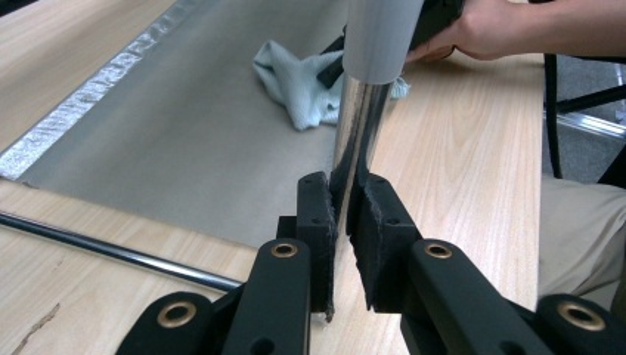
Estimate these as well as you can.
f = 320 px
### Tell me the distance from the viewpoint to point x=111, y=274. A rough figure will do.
approximately 20 centimetres

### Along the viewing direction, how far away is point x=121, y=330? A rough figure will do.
approximately 19 centimetres

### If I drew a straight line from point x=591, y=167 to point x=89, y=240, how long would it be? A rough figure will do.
approximately 144 centimetres

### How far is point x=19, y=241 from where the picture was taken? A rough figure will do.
approximately 21 centimetres

